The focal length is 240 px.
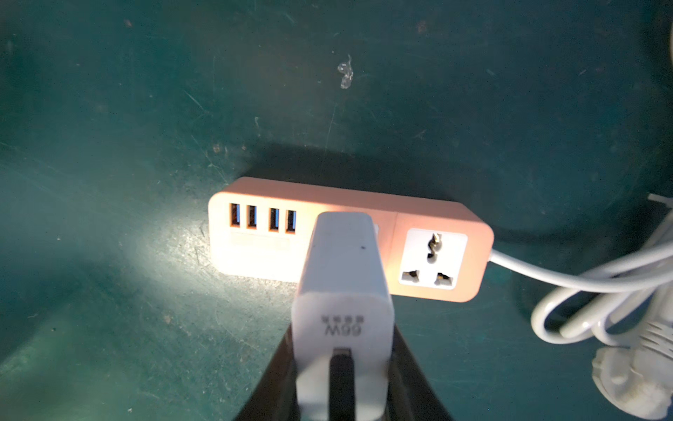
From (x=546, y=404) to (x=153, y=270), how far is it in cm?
33.9

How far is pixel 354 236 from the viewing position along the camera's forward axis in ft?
0.288

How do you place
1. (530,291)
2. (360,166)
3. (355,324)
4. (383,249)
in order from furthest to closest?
(530,291)
(360,166)
(383,249)
(355,324)

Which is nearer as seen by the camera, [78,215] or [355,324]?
[355,324]

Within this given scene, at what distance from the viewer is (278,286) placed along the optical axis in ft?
0.585

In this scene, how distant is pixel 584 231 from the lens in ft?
0.525

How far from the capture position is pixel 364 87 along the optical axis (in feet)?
0.462

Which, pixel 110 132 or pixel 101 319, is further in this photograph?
pixel 101 319

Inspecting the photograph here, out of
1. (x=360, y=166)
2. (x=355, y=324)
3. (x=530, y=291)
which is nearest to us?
(x=355, y=324)

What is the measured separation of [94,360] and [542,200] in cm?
36.8

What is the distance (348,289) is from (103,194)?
0.637 feet

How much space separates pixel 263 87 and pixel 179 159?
72 mm

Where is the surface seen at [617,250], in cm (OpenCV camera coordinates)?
(19.4, 3.4, 16.3)

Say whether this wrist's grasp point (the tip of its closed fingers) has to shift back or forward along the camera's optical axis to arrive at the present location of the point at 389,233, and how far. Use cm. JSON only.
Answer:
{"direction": "forward", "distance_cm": 3.5}

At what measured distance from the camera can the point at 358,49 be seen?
0.446ft

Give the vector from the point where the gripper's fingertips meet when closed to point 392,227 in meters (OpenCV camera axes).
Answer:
(0.030, -0.036, 0.035)

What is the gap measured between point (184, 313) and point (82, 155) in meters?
0.125

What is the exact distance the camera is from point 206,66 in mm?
140

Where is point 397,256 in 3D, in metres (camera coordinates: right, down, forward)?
(0.035, 0.031, 0.134)

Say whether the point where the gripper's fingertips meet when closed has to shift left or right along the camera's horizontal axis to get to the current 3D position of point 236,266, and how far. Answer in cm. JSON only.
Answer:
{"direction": "left", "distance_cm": 5.9}

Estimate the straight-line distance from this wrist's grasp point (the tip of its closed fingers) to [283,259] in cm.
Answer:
5.5

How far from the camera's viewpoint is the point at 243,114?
14.7 centimetres

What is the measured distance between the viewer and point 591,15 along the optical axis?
129 millimetres

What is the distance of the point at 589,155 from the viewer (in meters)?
0.148

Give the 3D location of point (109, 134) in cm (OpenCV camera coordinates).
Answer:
(-14.6, -3.8, 15.2)

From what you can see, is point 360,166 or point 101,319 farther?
point 101,319

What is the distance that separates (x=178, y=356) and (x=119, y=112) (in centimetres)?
18.1
